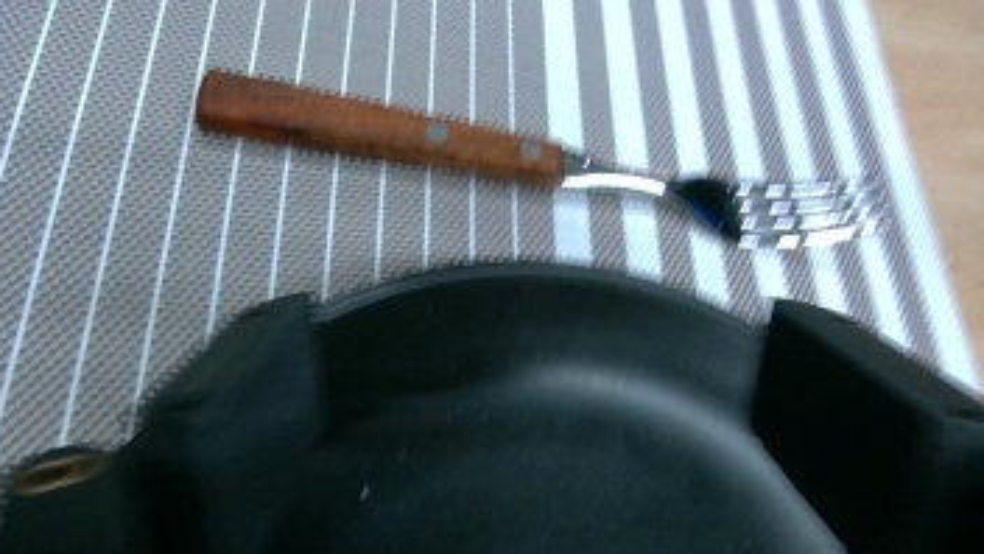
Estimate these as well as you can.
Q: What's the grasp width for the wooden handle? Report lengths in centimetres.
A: 1.3 cm.
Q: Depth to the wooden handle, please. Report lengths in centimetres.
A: 15.6 cm.
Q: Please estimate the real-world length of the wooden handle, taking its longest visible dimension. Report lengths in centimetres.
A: 9.8 cm.
